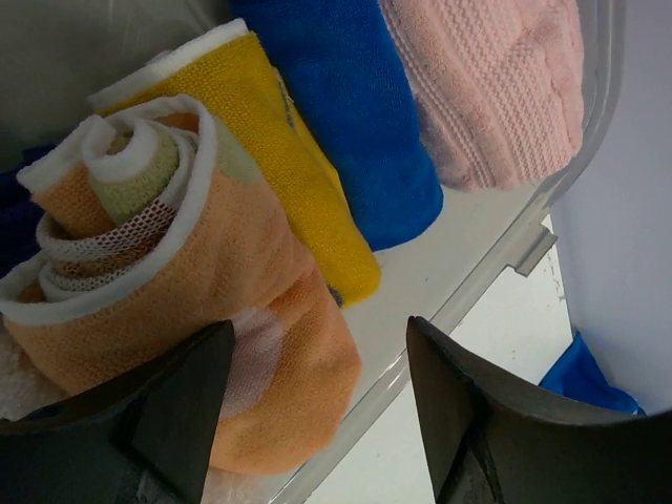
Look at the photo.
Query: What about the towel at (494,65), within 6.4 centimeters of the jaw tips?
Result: no
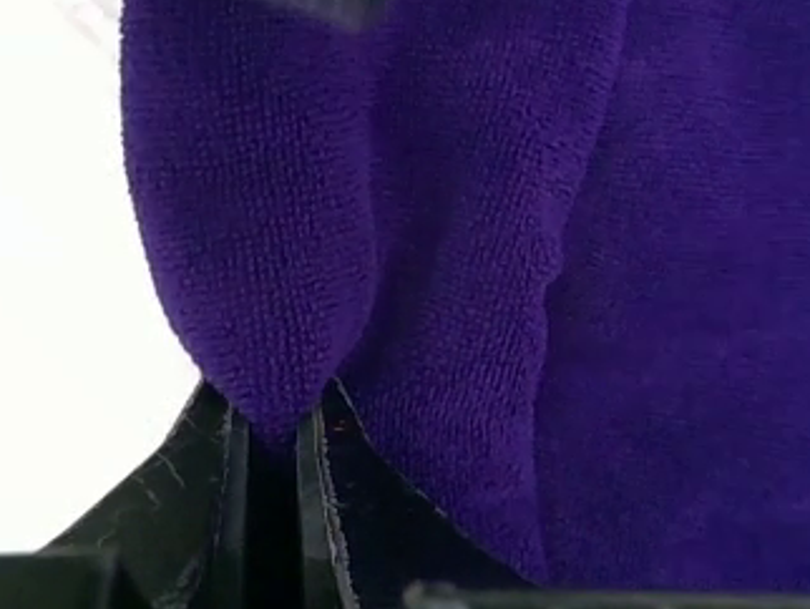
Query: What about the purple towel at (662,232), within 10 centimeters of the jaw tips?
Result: yes
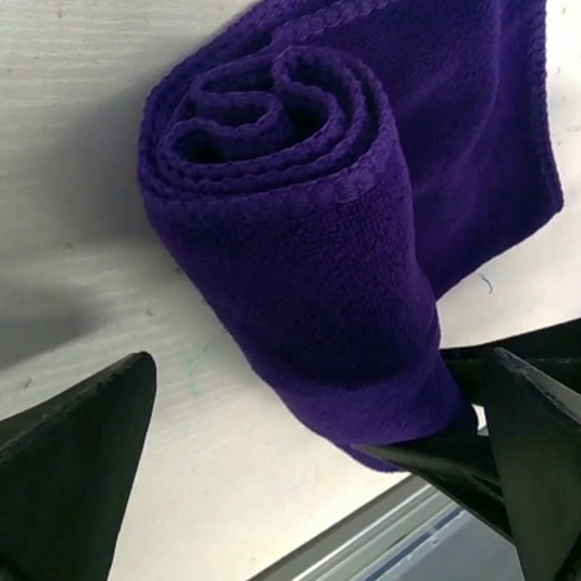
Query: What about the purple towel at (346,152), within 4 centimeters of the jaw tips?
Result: no
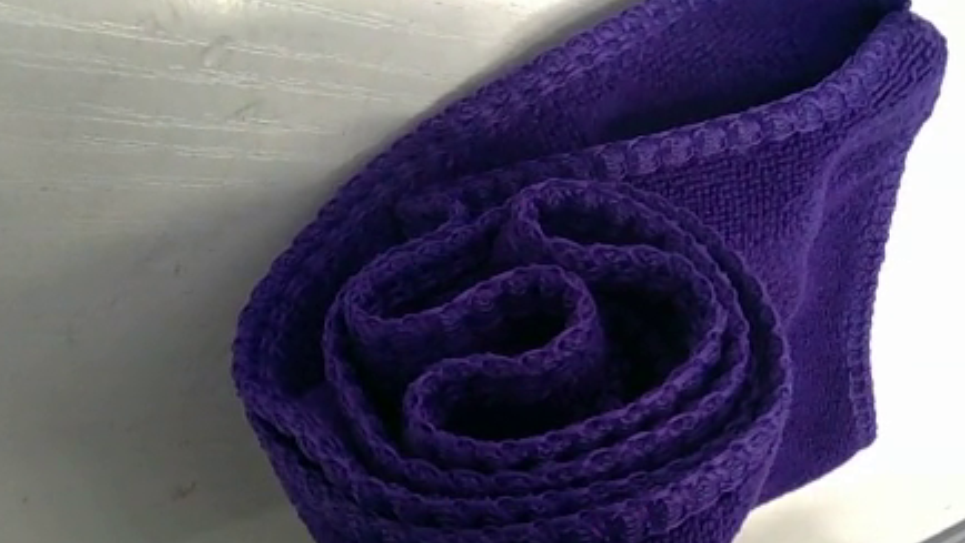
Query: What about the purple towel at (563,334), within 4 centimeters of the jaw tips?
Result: no
